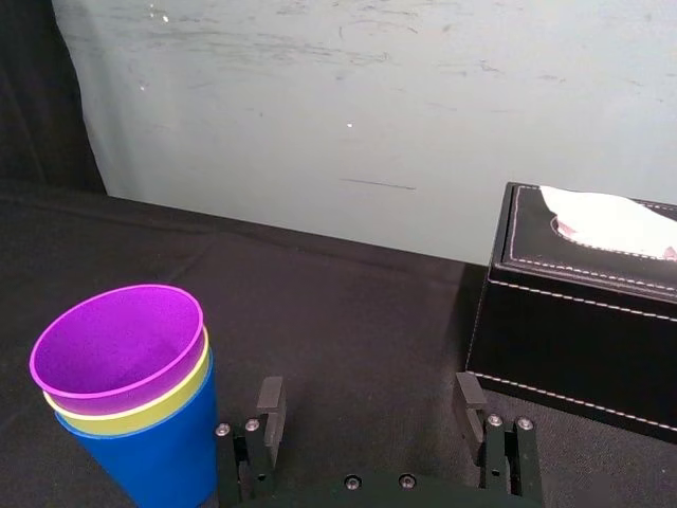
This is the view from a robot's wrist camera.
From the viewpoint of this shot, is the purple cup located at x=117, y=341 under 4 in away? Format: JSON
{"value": false}

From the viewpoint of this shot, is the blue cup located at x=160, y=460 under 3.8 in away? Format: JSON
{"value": false}

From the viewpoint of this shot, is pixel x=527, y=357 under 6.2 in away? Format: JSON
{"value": false}

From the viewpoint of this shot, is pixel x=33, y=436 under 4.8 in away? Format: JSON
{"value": false}

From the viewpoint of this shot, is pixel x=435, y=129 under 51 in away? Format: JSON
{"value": true}

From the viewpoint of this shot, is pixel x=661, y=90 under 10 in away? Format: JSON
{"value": false}

